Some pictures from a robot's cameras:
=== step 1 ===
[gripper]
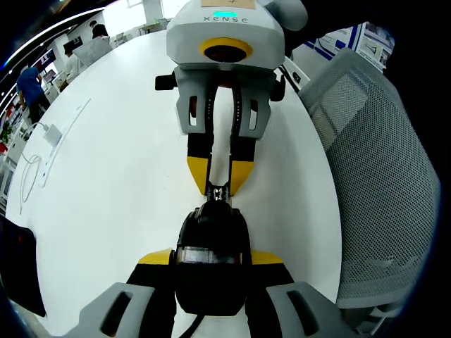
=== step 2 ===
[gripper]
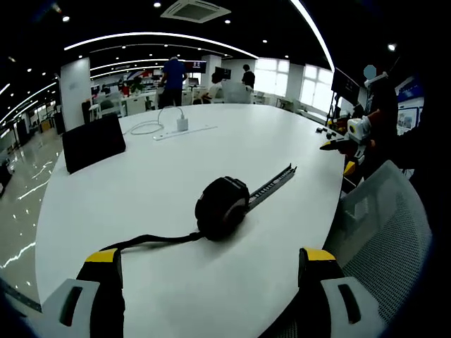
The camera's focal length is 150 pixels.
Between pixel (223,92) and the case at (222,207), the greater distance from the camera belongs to pixel (223,92).
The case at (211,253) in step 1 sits 76 millimetres from the camera.
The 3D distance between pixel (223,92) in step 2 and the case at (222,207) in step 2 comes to 1641 millimetres.
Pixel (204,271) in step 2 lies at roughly 179 millimetres from the camera.
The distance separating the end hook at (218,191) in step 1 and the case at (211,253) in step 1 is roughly 92 millimetres.
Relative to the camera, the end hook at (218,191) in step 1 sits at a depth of 164 millimetres.
